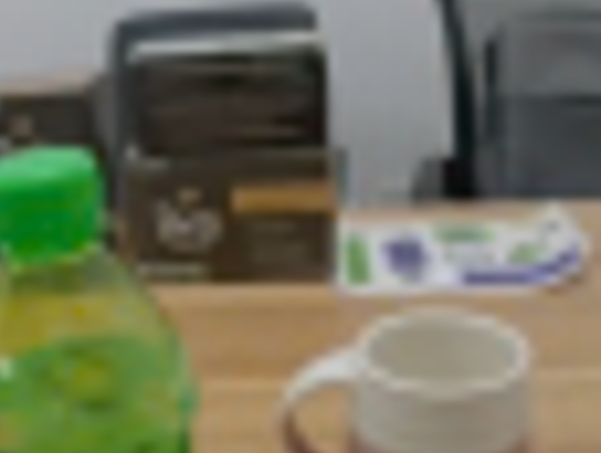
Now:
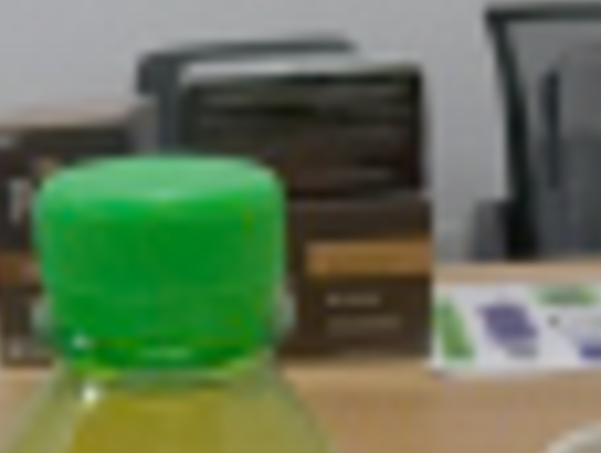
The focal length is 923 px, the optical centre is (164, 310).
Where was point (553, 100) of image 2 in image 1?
[493, 63]
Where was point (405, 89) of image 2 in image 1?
[309, 63]
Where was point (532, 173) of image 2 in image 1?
[474, 131]
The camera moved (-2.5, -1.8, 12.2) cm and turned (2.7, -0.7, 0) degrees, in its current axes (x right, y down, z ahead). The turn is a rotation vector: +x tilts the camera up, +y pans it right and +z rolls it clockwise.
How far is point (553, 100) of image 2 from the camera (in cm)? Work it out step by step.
In image 1: (493, 63)
Lens distortion: too large to triangulate
Depth by eye ≈ 117.4 cm
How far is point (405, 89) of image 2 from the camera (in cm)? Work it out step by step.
In image 1: (309, 63)
Lens distortion: too large to triangulate
Depth by eye ≈ 46.3 cm
